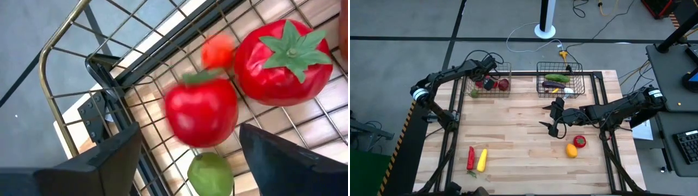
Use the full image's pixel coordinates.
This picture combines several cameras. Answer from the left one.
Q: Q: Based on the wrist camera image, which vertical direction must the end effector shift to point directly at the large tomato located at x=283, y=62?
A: up
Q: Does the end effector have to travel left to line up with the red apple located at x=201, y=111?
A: no
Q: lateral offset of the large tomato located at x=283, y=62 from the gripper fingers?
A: right by 6.3cm
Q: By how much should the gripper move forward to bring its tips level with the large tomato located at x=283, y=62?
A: 2.5cm
